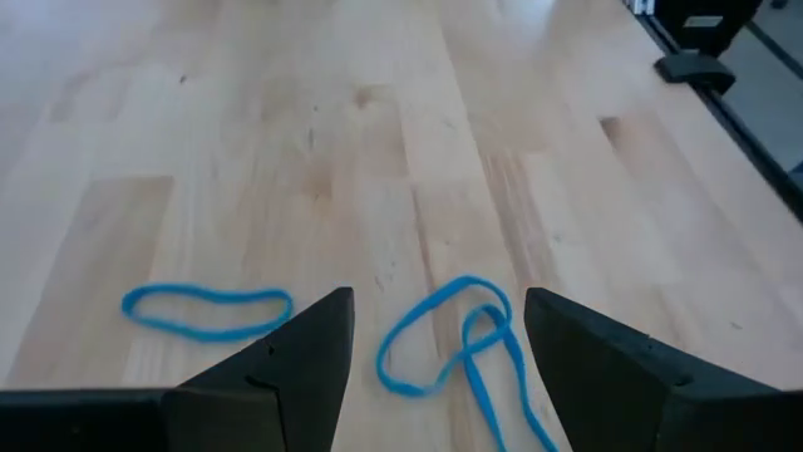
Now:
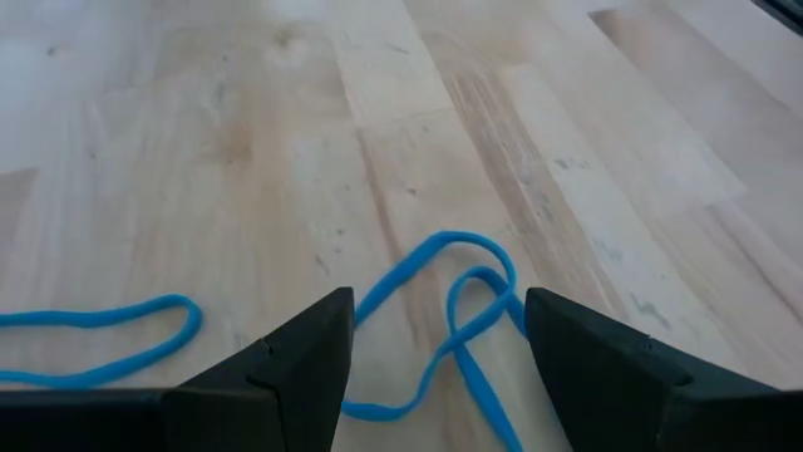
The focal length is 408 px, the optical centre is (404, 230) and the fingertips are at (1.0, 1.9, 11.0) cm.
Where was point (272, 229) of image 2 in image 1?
[345, 253]
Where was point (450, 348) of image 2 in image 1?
[461, 357]
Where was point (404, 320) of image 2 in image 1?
[431, 333]
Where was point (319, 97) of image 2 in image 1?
[385, 154]
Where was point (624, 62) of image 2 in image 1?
[617, 163]
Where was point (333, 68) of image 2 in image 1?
[398, 131]
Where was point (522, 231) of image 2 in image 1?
[520, 283]
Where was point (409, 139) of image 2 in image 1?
[449, 200]
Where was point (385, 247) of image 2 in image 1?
[425, 280]
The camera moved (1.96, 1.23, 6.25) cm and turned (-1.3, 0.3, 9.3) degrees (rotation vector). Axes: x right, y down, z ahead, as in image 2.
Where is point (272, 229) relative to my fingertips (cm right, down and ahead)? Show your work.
Same point in image 1: (345, 253)
Lens distortion: small
Corrected for the turn = (345, 253) rotated by (1.3, -0.3, -9.3) degrees = (347, 253)
Disparity in x = 347 - 272 = 75 px
Pixels from centre = 347 - 404 = -57 px
Depth = (focal length * move right - pixels from centre * move ahead) / disparity = (408 * 1.96 - (-57) * 6.25) / 75 = (799.68 - (-356.25)) / 75 = 1155.93 / 75 = 15.4 cm
Right of the camera = (x - centre x) * depth / focal length = (272 - 404) * 15.4 / 408 = -5.0 cm
Down from the camera = (y - centre y) * depth / focal length = (229 - 230) * 15.4 / 408 = 0.0 cm
Offset = (right, down, depth) - fingertips = (-5.0, 0.0, 15.4) - (1.0, 1.9, 11.0) = (-6.0, -1.9, 4.4) cm
If I closed now, would that point be between the fingertips? no
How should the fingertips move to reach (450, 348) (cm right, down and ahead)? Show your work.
Same point in image 1: (461, 357)
Lens distortion: small
Corrected for the turn = (461, 357) rotated by (1.3, -0.3, -9.3) degrees = (477, 336)
Disparity in x = 477 - 450 = 27 px
Pixels from centre = 477 - 404 = 73 px
Depth = (focal length * move right - pixels from centre * move ahead) / disparity = (408 * 1.96 - 73 * 6.25) / 27 = (799.68 - 456.25) / 27 = 343.43 / 27 = 12.7 cm
Right of the camera = (x - centre x) * depth / focal length = (450 - 404) * 12.7 / 408 = 1.4 cm
Down from the camera = (y - centre y) * depth / focal length = (348 - 230) * 12.7 / 408 = 3.7 cm
Offset = (right, down, depth) - fingertips = (1.4, 3.7, 12.7) - (1.0, 1.9, 11.0) = (0.4, 1.8, 1.7) cm
If I closed now, would that point be between the fingertips? no
